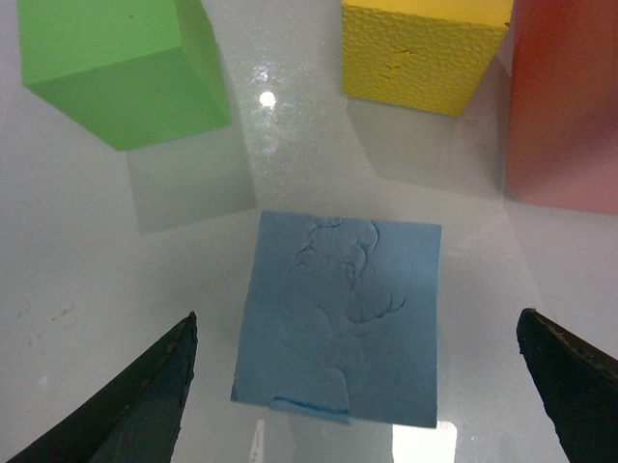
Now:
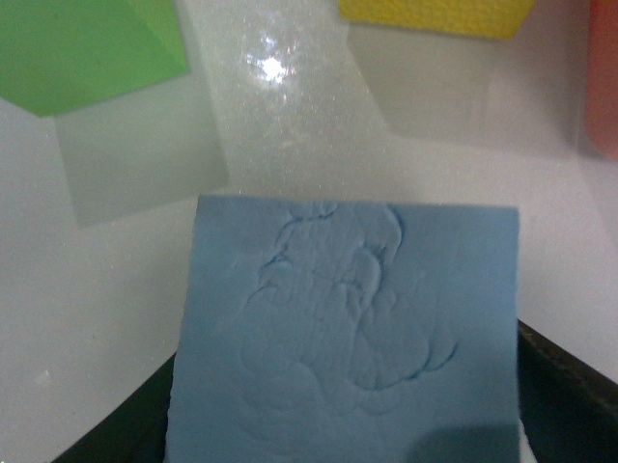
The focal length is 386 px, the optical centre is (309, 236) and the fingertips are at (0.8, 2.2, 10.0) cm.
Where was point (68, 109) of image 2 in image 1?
[138, 146]
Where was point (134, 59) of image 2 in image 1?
[197, 116]
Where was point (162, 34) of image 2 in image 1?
[219, 101]
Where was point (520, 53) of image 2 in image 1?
[466, 126]
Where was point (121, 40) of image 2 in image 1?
[192, 104]
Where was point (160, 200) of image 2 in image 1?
[205, 215]
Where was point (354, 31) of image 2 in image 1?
[352, 103]
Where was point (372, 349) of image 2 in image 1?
[359, 300]
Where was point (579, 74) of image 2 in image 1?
[504, 143]
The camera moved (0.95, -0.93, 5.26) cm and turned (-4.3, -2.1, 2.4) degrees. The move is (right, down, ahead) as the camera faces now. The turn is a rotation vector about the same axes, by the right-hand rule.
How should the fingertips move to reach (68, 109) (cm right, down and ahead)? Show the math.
Same point in image 1: (138, 146)
Lens distortion: small
Corrected for the turn = (138, 146) rotated by (4.3, 2.1, -2.4) degrees = (147, 124)
Parallax in x = 147 − 68 = 79 px
Pixels from centre = 147 − 309 = -162 px
Depth = (focal length × move right − pixels from centre × move ahead) / parallax = (386 × 0.95 − (-162) × 5.26) / 79 = (366.7 − (-852.12)) / 79 = 1218.82 / 79 = 15.4 cm
Right of the camera ≈ -9.8 cm
Down from the camera ≈ -5.1 cm
From the fingertips = (right, down, depth) − fingertips = (-9.8, -5.1, 15.4) − (0.8, 2.2, 10.0) = (-10.6, -7.3, 5.4) cm
Would the fingertips close on that exact spot? no
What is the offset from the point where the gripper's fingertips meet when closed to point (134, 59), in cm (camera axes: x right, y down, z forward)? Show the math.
Same point in image 1: (197, 116)
Lens distortion: small
Corrected for the turn = (197, 116) rotated by (4.3, 2.1, -2.4) degrees = (204, 89)
Parallax in x = 204 − 134 = 70 px
Pixels from centre = 204 − 309 = -105 px
Depth = (focal length × move right − pixels from centre × move ahead) / parallax = (386 × 0.95 − (-105) × 5.26) / 70 = (366.7 − (-552.3)) / 70 = 919 / 70 = 13.1 cm
Right of the camera = (x − centre x) × depth / focal length = (134 − 309) × 13.1 / 386 = -5.9 cm
Down from the camera = (y − centre y) × depth / focal length = (59 − 236) × 13.1 / 386 = -6.0 cm
From the fingertips = (right, down, depth) − fingertips = (-5.9, -6.0, 13.1) − (0.8, 2.2, 10.0) = (-6.7, -8.2, 3.1) cm
Would the fingertips close on that exact spot? no
